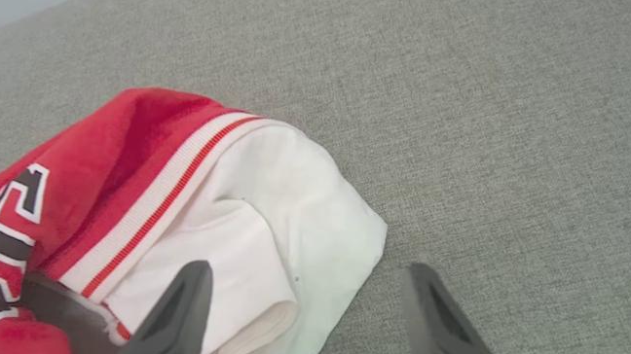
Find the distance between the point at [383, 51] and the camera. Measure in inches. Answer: around 9.7 inches
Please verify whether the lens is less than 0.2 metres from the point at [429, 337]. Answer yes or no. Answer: yes
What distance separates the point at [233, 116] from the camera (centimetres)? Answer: around 18.8 centimetres
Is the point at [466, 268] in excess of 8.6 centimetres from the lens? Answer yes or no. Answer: yes
